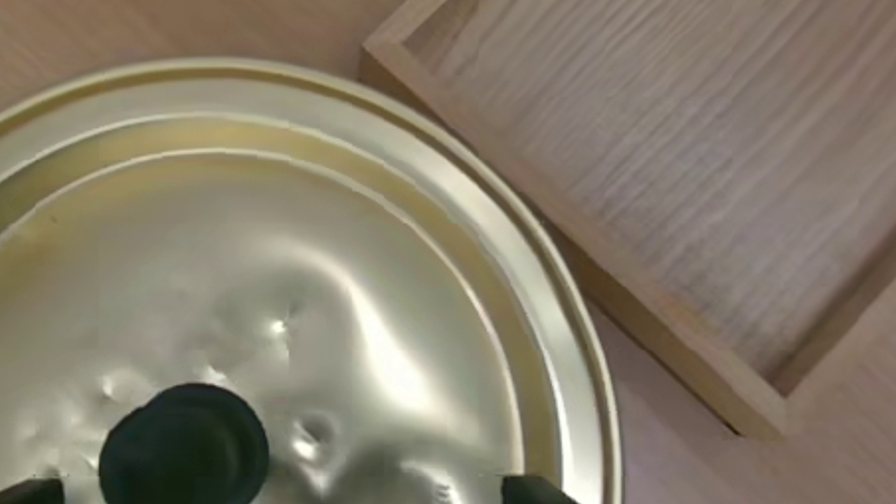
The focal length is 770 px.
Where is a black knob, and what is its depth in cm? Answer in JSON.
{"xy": [182, 465], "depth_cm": 12.9}
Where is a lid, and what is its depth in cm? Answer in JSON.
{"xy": [266, 234], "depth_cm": 16.2}
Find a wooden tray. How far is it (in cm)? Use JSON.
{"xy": [711, 50], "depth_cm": 23.2}
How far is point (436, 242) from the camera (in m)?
0.163
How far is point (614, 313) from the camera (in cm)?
22.7
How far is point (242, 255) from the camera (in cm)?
16.1
